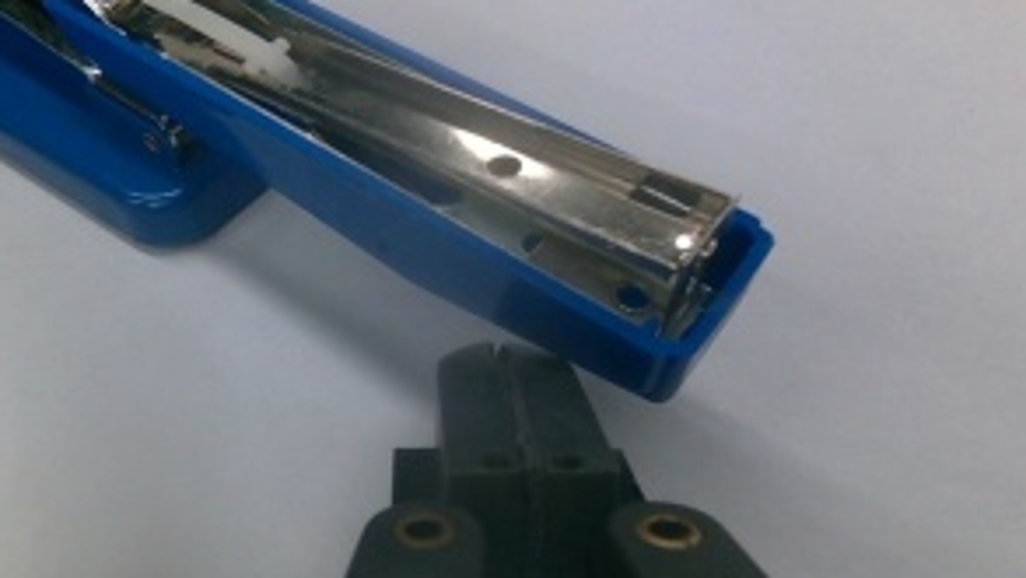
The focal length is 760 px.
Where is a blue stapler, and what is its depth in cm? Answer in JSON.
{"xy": [169, 89], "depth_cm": 11.5}
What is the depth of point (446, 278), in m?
0.101
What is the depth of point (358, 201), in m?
0.103
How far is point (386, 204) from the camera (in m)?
0.099
